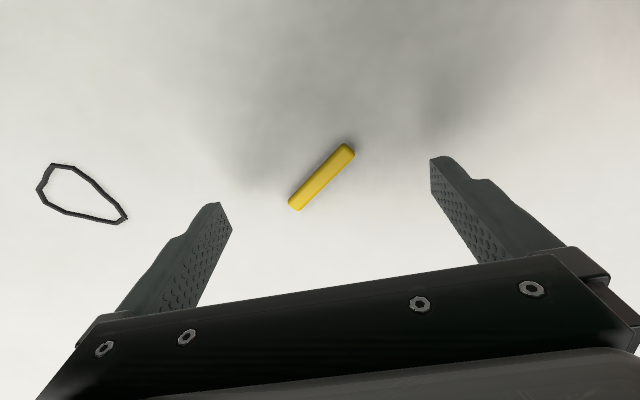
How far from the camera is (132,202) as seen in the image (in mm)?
195

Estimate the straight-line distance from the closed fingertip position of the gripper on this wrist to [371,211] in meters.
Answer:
0.055

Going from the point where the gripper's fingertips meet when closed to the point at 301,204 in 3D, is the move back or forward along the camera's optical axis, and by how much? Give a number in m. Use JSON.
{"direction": "forward", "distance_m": 0.031}

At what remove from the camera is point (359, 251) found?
8.38 inches

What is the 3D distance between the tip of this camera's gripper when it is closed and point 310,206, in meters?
0.043

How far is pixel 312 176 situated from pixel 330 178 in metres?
0.011

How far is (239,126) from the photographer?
167mm

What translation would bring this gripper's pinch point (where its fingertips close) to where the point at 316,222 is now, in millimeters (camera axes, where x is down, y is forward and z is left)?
(18, 48, 4)

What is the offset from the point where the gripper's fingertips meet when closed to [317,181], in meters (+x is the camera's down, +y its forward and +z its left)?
(-0.010, 0.023, 0.004)

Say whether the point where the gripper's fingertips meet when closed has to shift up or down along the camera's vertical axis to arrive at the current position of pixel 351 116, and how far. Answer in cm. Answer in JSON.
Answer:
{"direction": "up", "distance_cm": 4.6}

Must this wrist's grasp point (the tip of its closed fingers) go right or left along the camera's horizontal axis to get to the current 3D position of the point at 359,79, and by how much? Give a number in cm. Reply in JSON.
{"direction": "right", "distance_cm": 1.9}

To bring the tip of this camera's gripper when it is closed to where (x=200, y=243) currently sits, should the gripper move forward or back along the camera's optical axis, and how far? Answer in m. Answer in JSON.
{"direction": "back", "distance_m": 0.024}

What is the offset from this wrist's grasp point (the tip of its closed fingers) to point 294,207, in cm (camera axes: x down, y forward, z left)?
(0.7, 3.3, 1.9)

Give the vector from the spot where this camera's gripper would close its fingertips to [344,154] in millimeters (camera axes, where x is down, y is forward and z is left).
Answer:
(-25, 14, -12)

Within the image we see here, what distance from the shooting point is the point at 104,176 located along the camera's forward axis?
7.30 inches

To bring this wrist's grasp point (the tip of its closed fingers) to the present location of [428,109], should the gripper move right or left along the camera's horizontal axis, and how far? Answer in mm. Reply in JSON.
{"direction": "right", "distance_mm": 59}

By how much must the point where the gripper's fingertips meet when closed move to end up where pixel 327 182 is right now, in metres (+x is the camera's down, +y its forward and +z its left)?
(-0.009, 0.024, -0.003)

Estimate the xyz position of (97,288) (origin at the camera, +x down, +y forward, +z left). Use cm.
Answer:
(7.4, 23.8, 18.6)

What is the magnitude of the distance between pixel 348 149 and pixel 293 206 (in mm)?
51
